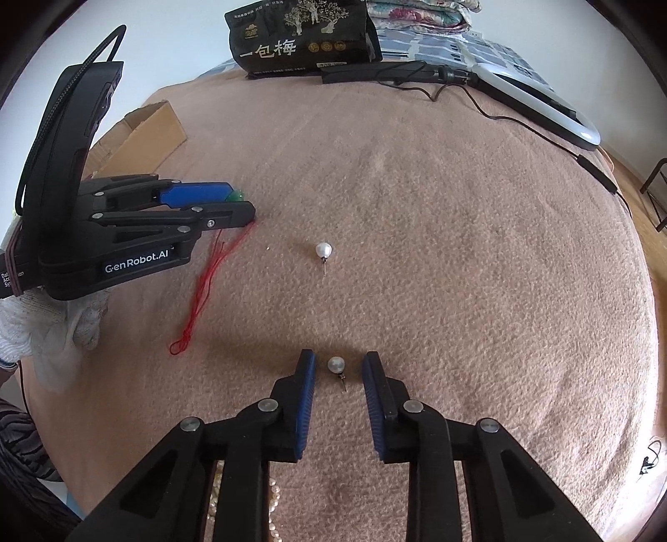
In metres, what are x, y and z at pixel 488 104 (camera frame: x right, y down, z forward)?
(0.201, -0.244, 0.224)

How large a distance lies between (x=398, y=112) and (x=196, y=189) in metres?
0.208

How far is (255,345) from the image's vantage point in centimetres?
13.1

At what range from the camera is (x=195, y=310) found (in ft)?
0.467

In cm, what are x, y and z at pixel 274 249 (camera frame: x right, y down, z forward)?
(-3.7, -2.5, 15.4)

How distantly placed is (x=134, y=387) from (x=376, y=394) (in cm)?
16.2

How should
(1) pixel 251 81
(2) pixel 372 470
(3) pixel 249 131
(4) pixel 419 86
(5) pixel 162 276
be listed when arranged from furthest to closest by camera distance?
(1) pixel 251 81, (4) pixel 419 86, (3) pixel 249 131, (5) pixel 162 276, (2) pixel 372 470

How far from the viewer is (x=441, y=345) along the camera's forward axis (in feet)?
0.395

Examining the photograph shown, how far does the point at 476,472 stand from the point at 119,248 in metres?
0.149

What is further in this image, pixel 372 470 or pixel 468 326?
pixel 468 326

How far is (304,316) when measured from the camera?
13.5 cm

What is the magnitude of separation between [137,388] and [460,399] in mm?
197

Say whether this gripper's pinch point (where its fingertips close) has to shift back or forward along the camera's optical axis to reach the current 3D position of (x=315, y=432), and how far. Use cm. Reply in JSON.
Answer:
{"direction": "back", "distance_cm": 1.8}

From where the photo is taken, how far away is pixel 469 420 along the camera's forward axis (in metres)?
0.104

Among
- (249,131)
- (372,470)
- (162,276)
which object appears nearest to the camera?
(372,470)

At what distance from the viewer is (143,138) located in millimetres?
185

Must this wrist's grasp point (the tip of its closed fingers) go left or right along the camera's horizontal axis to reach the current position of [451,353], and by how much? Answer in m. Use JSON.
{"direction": "right", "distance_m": 0.058}

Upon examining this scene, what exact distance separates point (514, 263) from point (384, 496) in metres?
0.153

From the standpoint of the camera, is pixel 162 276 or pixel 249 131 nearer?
pixel 162 276

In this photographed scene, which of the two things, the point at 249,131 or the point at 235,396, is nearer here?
the point at 235,396

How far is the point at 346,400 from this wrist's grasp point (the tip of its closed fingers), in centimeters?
2.2

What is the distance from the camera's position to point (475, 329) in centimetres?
12.1

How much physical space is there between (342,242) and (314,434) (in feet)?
0.352

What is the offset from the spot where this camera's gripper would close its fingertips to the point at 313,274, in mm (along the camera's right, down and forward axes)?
(-13, -45, 15)

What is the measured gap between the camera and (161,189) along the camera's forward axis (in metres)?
0.140

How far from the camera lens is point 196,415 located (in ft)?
0.385

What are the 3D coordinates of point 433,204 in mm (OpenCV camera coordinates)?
(66, -57, 157)
